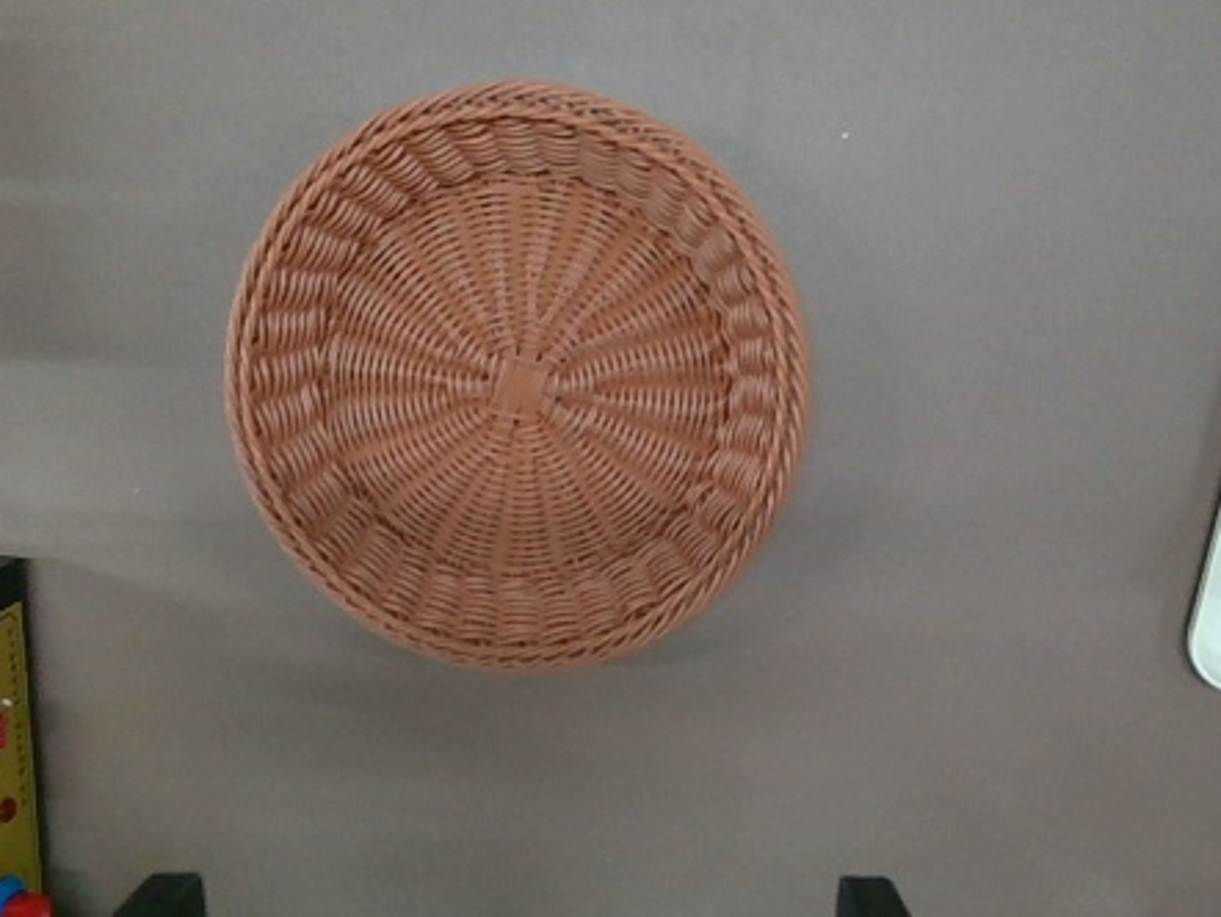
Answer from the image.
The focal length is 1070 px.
1. What's the minimum gripper opening that fits around the round reddish-brown wicker basket? Give it in m. Reply in plain English.
I'd estimate 0.287 metres.
2. Along the viewing direction, how far away is the round reddish-brown wicker basket? Give it in m. Reply in plain English.
Approximately 0.569 metres.
